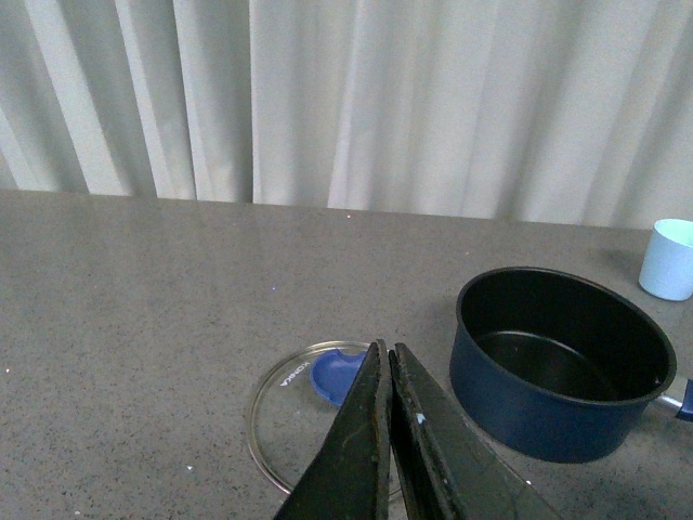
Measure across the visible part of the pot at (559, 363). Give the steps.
True span ≈ 17.3 cm
Edges: (571, 275), (571, 462)
Span in pixels = 462 - 275 = 187 px
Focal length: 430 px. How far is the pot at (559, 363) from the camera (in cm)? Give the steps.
Depth = focal length · true span / span in pixels = 430 · 17.3 / 187 = 39.8 cm
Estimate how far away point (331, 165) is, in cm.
70.8
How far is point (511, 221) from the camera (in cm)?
72.2
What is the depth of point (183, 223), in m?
0.699
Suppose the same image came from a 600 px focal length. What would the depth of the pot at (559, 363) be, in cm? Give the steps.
Depth = focal length · true span / span in pixels = 600 · 17.3 / 187 = 55.5 cm
